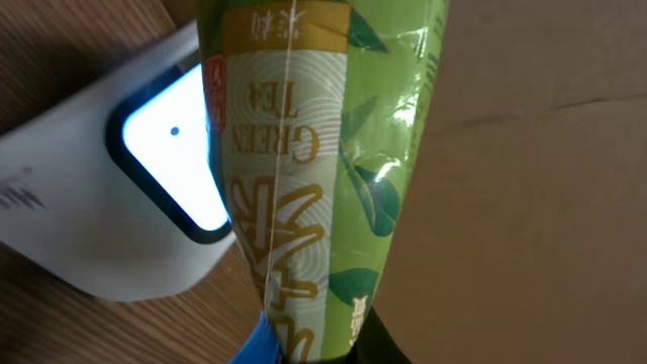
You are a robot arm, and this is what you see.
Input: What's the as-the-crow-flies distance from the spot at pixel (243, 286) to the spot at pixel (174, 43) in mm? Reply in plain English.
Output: The 3D distance between the spot at pixel (243, 286) and the spot at pixel (174, 43) comes to 181 mm.
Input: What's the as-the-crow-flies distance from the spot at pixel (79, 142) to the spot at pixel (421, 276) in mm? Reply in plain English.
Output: The 3D distance between the spot at pixel (79, 142) and the spot at pixel (421, 276) comes to 358 mm.
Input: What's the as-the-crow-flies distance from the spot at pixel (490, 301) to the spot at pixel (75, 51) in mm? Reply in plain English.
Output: The 3D distance between the spot at pixel (490, 301) and the spot at pixel (75, 51) comes to 436 mm.
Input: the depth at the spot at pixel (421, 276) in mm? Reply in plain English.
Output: From the lens, the spot at pixel (421, 276) is about 378 mm away.
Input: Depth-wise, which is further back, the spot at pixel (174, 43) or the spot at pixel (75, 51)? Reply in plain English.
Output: Of the spot at pixel (174, 43) and the spot at pixel (75, 51), the one with the larger depth is the spot at pixel (75, 51).
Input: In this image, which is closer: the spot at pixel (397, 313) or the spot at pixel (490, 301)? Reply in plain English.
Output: Depth-wise, of the spot at pixel (397, 313) and the spot at pixel (490, 301), the nearer is the spot at pixel (490, 301).
